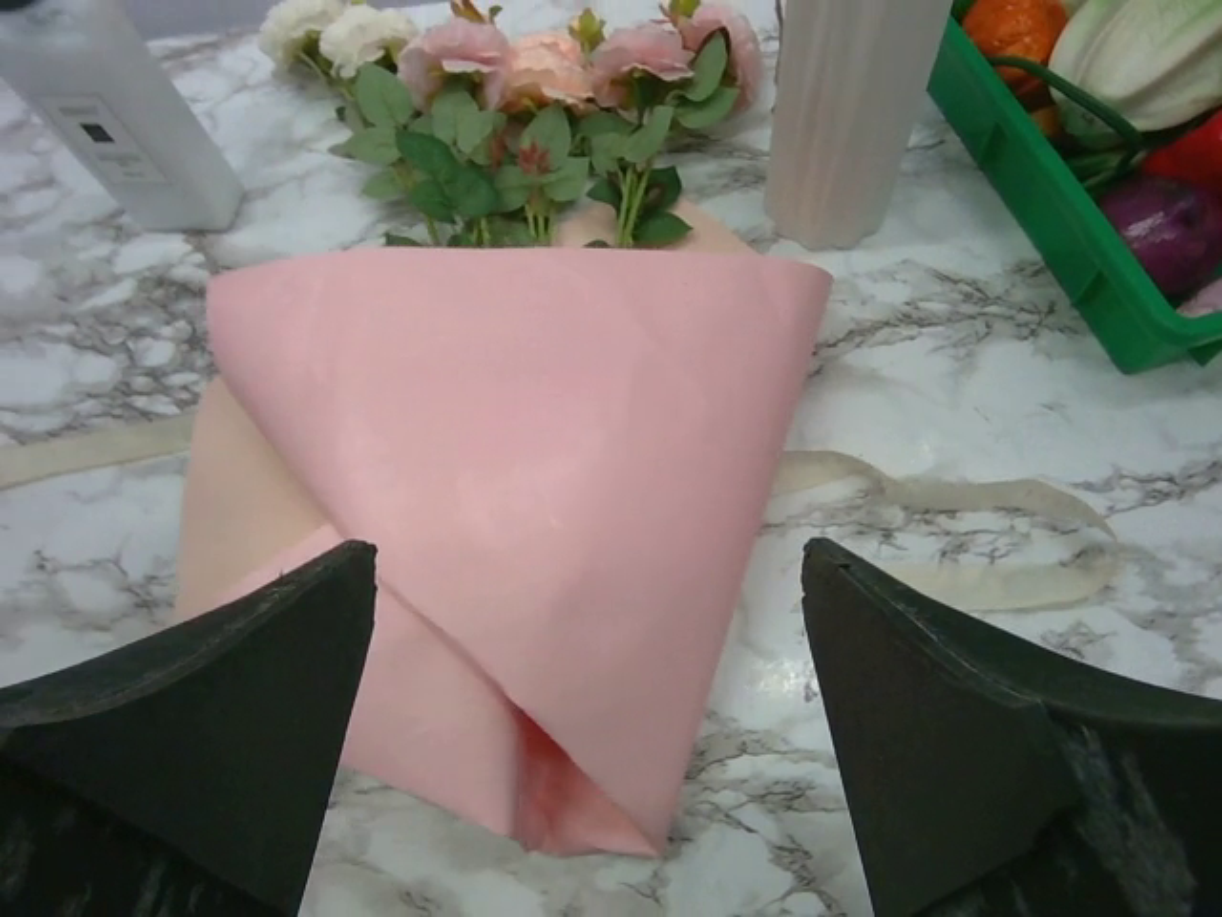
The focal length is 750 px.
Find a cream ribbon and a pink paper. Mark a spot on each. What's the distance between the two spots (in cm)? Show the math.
Cream ribbon: at (990, 587), depth: about 38.5 cm
Pink paper: at (548, 428), depth: about 32.7 cm
Gap across the image: about 23.6 cm
Depth gap = 38.5 - 32.7 = 5.8 cm
Straight-line distance = sqrt(gap across the image^2 + depth gap^2) = sqrt(23.6^2 + 5.8^2) = 24.3 cm
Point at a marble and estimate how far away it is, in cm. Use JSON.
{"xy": [957, 363], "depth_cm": 44.3}
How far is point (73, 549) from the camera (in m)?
0.44
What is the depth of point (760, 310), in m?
0.36
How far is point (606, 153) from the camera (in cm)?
50.3
